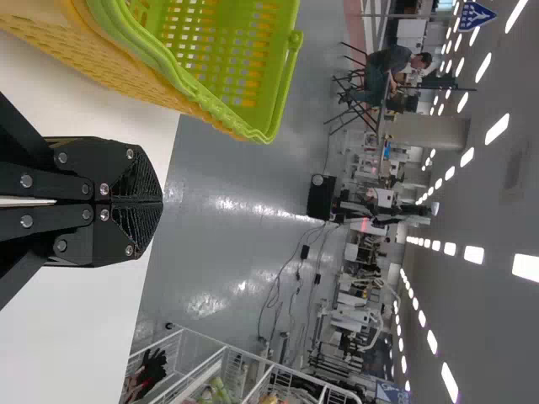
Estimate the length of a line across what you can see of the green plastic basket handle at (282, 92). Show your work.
Actual span ≈ 13.9 cm
Endpoints: (270, 141), (298, 30)
Span in pixels = √((298 - 270)² + (141 - 30)²) = 114 px
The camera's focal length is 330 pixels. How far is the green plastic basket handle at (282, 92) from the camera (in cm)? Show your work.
Distance from the camera = focal length × actual span / span in pixels = 330 × 13.9 / 114 = 40.2 cm
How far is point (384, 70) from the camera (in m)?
4.336
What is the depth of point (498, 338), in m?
4.266
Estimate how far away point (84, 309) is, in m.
0.455
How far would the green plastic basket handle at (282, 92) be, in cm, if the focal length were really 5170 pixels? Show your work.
Distance from the camera = focal length × actual span / span in pixels = 5170 × 13.9 / 114 = 630.4 cm
